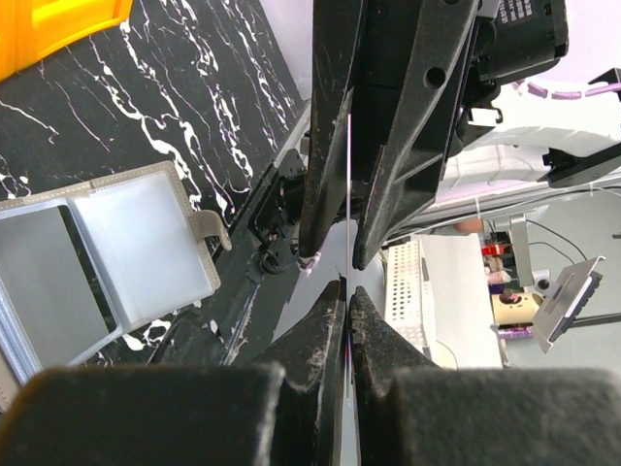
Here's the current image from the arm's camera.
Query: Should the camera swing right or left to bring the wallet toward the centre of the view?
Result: left
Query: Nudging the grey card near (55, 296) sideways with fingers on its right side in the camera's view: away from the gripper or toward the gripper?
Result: away from the gripper
